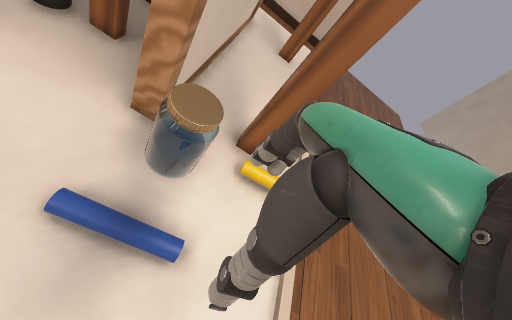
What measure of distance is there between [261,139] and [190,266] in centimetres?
29.4

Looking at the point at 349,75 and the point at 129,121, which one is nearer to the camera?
the point at 129,121

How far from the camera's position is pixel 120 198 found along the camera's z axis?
0.355 metres

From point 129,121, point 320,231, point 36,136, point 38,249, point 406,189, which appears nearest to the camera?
point 406,189

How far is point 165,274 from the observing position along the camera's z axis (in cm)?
33.6

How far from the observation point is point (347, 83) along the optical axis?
12.409ft

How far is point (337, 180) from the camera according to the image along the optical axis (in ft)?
0.294

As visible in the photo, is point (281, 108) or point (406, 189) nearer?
point (406, 189)

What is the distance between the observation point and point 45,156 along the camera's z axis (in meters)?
0.330

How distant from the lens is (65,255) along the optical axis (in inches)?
11.35

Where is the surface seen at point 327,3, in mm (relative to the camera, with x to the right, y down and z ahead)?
(255, -557, 790)

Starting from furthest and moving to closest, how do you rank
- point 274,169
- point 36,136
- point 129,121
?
1. point 129,121
2. point 36,136
3. point 274,169

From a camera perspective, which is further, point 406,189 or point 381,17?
point 381,17

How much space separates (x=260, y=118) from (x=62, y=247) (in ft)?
1.243

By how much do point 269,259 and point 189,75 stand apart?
1.717 ft

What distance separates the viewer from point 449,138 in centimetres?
433.0

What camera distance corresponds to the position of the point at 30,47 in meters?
0.399

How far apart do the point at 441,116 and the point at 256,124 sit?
589.5 cm

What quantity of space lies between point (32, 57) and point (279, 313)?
2.048 ft

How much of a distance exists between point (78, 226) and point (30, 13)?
1.449ft

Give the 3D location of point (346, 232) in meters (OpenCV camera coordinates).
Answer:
(0.744, 0.596, 1.825)

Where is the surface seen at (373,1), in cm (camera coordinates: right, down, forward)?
(15.6, -21.0, 29.5)

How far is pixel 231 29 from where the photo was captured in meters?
0.703
